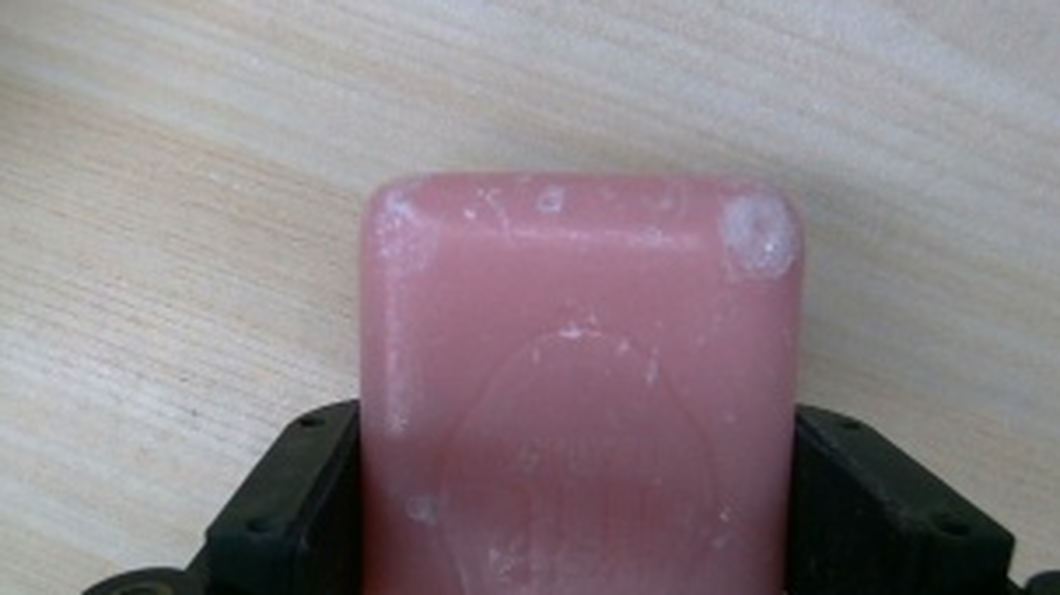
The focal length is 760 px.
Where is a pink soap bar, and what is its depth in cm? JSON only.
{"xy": [582, 299], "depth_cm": 7.8}
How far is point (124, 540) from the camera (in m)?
0.147
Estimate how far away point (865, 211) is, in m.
0.118
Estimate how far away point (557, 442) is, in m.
0.080
